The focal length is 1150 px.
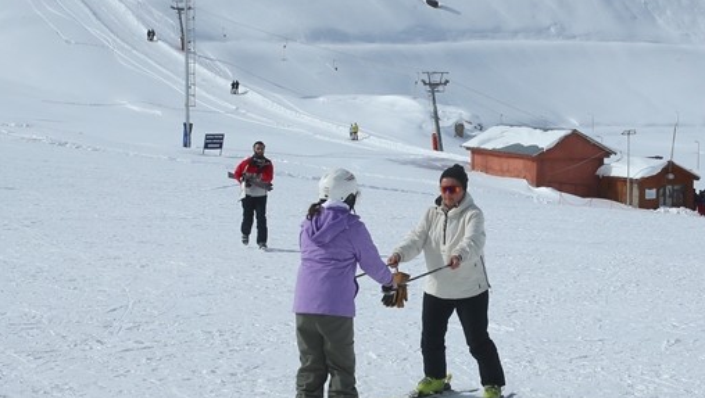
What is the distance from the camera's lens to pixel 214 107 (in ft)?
190

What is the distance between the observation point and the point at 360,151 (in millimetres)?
42448

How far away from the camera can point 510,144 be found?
45.7m

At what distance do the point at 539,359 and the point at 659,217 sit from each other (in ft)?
61.7

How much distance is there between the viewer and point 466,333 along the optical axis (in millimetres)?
7320

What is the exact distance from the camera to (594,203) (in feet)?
118

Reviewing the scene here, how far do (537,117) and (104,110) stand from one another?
29.3 metres

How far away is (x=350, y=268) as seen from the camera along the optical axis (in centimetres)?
621

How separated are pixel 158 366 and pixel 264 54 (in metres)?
64.7

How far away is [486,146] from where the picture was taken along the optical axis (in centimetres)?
4720

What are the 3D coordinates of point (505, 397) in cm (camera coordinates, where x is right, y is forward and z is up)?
(103, 767, -133)

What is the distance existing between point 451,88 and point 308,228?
67.1 m

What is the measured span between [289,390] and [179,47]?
64.6 meters

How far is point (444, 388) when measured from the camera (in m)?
7.67

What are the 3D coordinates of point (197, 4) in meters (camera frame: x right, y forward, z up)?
(-10.47, 79.58, 13.23)

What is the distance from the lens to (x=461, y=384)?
810cm

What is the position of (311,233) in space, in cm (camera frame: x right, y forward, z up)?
(-22, 620, -19)
